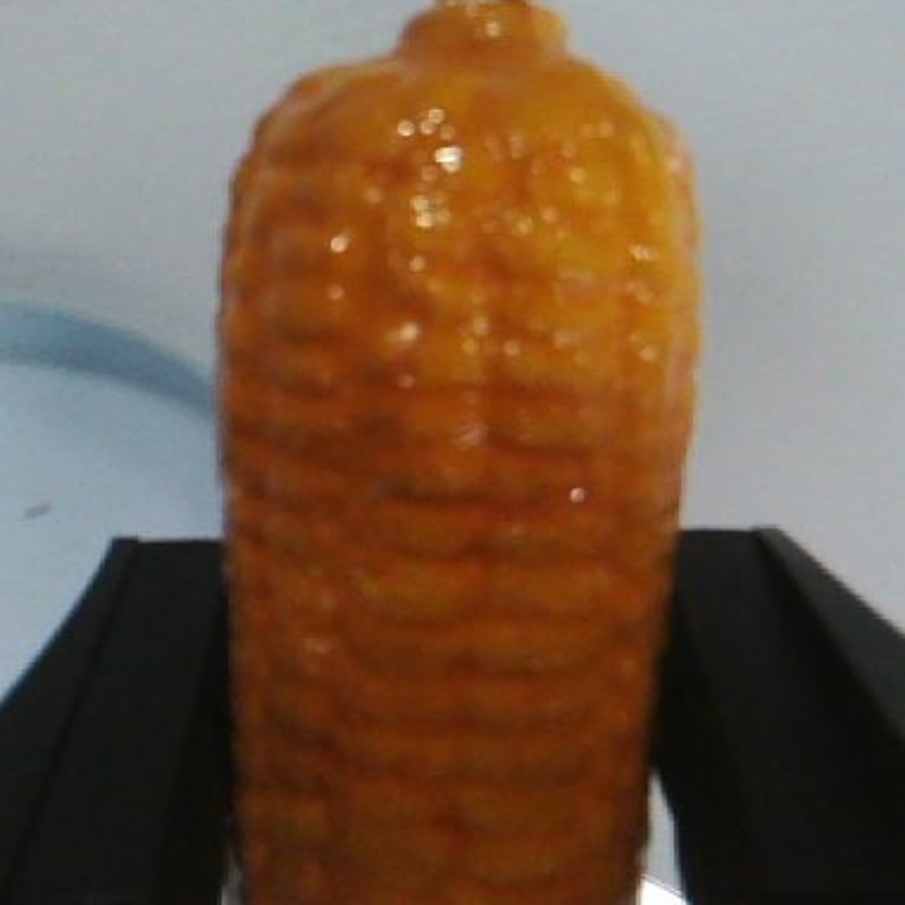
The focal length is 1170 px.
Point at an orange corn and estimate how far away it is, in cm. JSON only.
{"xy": [460, 322], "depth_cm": 8.4}
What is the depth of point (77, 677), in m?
0.089
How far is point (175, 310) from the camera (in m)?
0.239
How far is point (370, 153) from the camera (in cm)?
8.6
